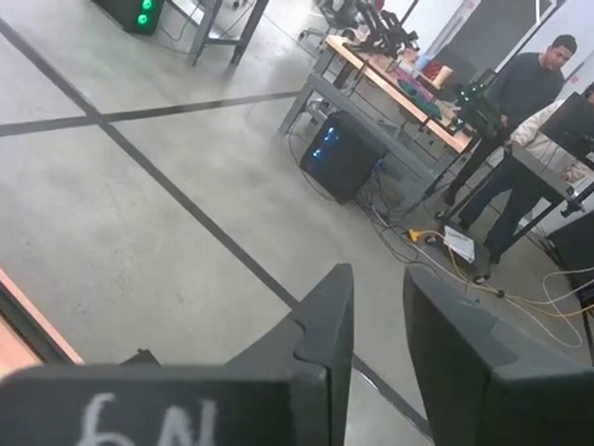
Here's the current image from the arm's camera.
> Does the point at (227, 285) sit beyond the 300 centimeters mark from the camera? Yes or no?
no
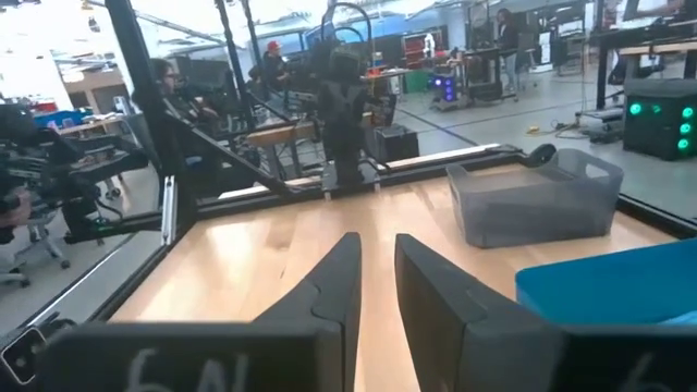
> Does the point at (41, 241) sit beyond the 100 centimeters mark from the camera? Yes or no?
yes
